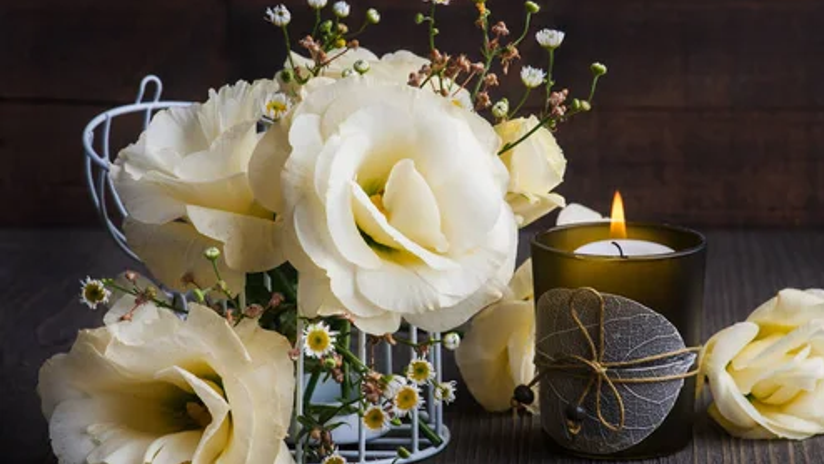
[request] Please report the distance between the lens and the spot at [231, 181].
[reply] The spot at [231, 181] sits about 77.0 centimeters away.
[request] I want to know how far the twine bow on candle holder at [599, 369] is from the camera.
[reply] That's 80.7 centimeters.
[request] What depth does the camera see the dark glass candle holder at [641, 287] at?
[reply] Depth: 80.9 centimeters.
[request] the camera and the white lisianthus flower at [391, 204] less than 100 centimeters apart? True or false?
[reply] true
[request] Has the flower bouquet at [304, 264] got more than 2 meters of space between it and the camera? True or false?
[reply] false
